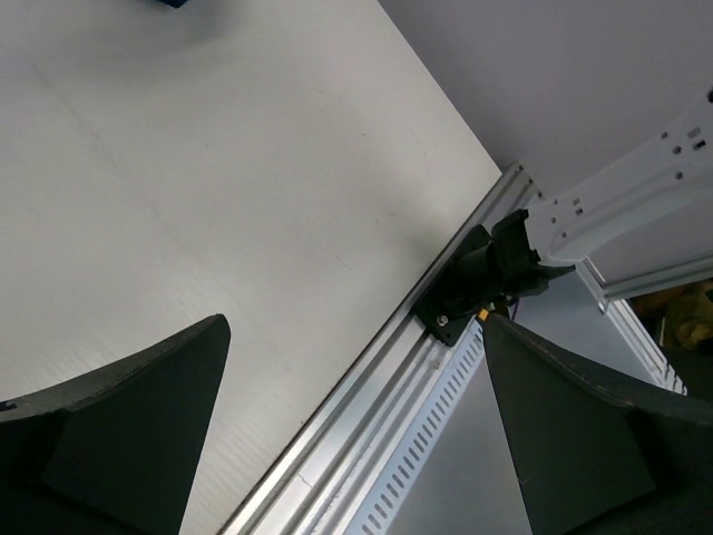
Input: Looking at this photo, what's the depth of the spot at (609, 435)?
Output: Close to 7.5 cm.
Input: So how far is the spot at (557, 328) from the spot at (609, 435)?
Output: The distance is about 65.8 cm.
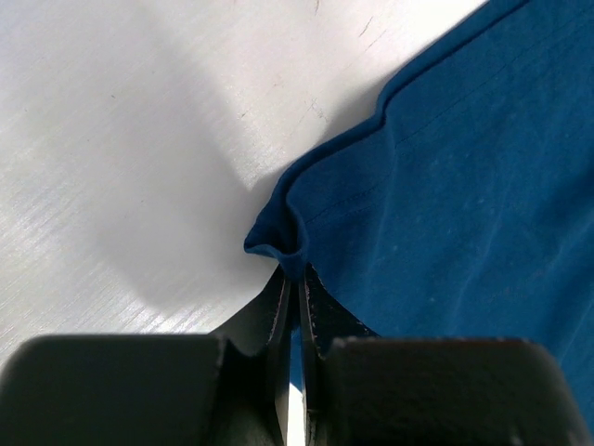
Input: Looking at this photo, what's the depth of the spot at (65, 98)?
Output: Close to 10.4 cm.
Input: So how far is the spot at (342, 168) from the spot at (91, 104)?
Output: The distance is about 8.6 cm.
